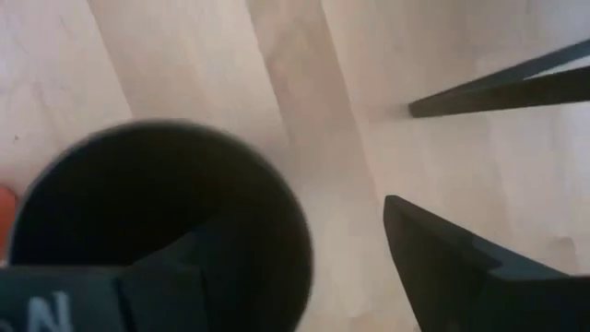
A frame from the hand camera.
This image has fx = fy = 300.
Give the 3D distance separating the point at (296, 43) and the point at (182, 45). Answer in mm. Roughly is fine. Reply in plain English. The distance separating the point at (296, 43) and the point at (182, 45) is roughly 73 mm.
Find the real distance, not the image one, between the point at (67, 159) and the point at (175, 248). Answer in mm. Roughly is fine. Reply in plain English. From the point at (67, 159) to the point at (175, 248) it is 42 mm.
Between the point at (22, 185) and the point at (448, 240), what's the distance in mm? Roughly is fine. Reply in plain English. The Euclidean distance from the point at (22, 185) to the point at (448, 240) measures 241 mm.
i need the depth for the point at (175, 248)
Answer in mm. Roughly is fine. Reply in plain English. The distance from the camera to the point at (175, 248) is 66 mm.
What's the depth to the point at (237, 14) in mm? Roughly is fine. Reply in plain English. The point at (237, 14) lies at roughly 190 mm from the camera.
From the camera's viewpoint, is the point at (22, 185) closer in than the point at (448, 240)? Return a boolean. false
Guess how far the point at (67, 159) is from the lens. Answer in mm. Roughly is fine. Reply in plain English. The distance from the camera to the point at (67, 159) is 79 mm.
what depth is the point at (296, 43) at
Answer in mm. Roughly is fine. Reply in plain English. The distance between the lens and the point at (296, 43) is 196 mm.
